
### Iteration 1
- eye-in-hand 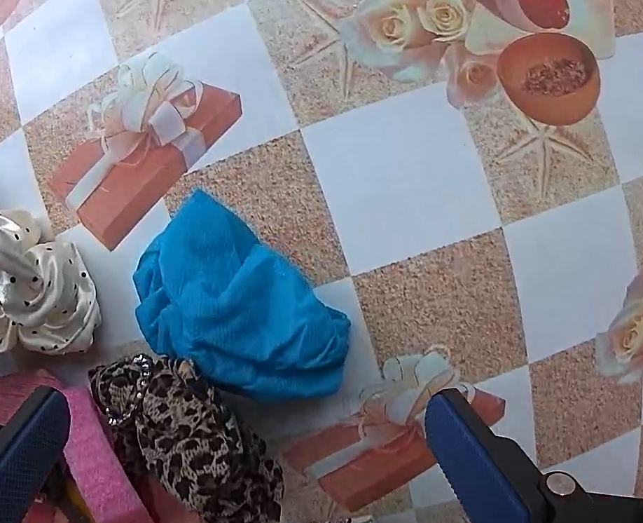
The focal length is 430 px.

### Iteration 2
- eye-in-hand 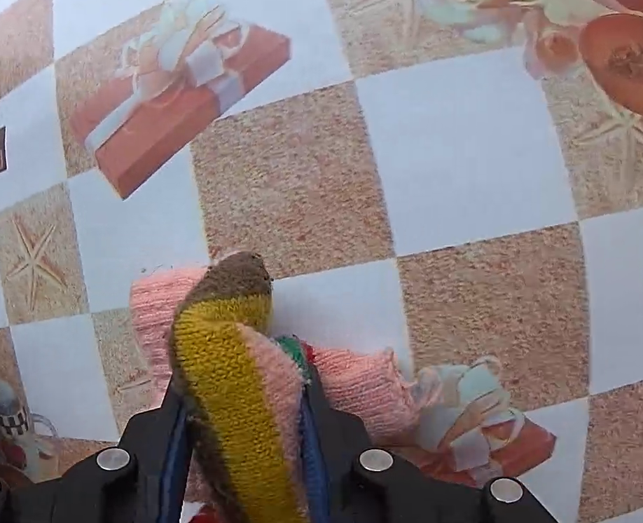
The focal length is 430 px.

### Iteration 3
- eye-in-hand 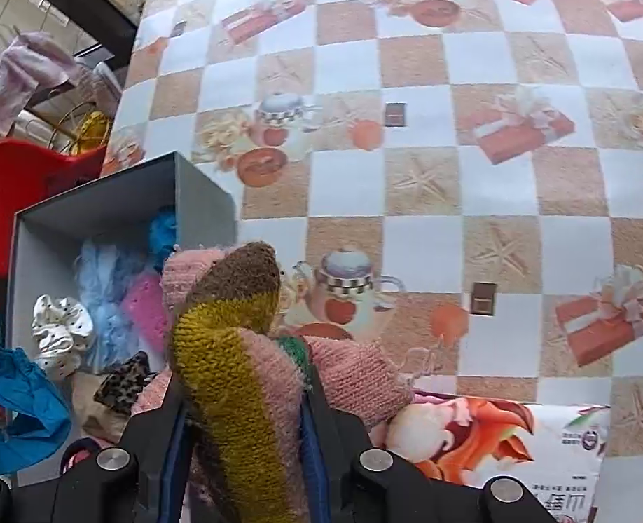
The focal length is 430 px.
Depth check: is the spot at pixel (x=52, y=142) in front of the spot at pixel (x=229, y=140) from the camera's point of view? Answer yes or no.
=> No.
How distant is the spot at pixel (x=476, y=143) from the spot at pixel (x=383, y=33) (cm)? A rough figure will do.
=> 15 cm.
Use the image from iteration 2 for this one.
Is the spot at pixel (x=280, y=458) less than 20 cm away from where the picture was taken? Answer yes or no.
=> Yes.
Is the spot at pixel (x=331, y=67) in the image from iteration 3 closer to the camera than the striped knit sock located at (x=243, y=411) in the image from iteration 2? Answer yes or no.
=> No.
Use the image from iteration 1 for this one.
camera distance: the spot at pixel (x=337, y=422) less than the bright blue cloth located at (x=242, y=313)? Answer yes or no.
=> No.
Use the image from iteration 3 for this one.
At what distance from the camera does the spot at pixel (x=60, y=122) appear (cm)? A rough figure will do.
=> 108 cm.
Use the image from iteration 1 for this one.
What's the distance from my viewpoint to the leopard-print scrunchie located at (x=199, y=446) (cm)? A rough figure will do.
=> 13 cm.
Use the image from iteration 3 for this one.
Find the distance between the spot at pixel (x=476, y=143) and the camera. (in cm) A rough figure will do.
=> 35 cm.
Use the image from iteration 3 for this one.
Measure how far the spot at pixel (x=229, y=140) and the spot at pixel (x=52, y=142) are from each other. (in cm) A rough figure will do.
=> 105 cm.
